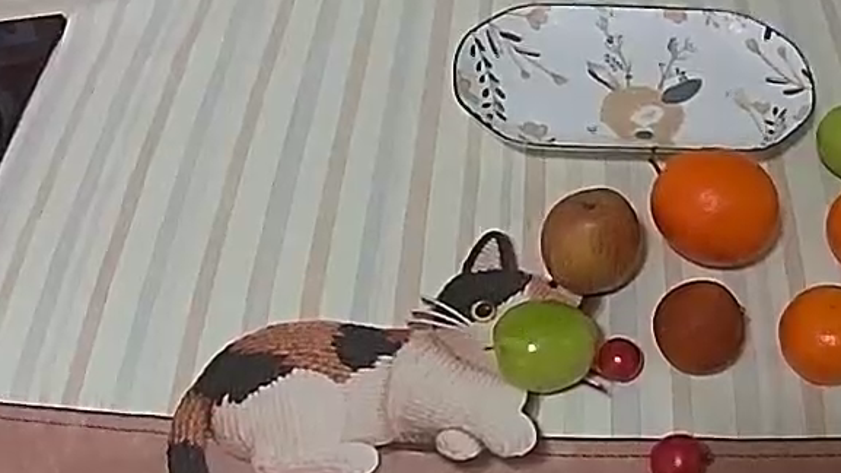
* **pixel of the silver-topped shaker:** no silver-topped shaker visible
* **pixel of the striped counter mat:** column 248, row 174
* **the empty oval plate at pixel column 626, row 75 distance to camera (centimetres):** 69.1
